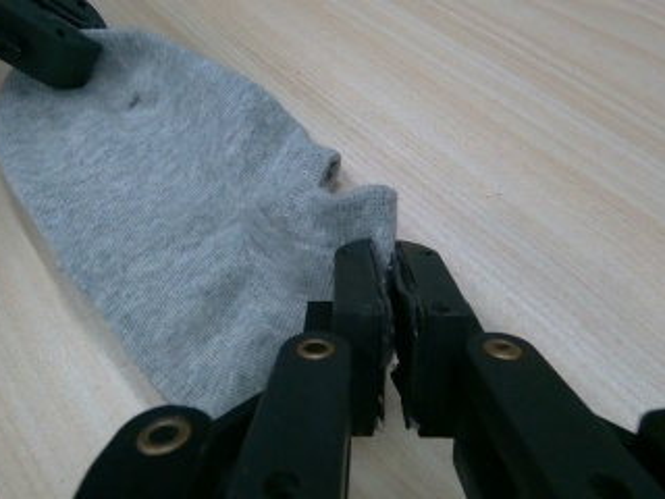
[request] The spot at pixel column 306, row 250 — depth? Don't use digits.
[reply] Eleven centimetres
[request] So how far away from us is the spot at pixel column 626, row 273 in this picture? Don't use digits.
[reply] Thirteen centimetres
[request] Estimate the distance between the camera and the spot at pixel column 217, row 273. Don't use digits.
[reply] Twelve centimetres
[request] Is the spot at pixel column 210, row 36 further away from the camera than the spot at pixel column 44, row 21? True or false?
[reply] True
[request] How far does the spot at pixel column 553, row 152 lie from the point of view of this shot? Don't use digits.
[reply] Fifteen centimetres
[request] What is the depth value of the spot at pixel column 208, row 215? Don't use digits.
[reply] Thirteen centimetres
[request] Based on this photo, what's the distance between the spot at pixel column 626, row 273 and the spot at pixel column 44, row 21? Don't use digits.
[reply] Nineteen centimetres
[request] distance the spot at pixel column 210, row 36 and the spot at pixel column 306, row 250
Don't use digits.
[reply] Thirteen centimetres
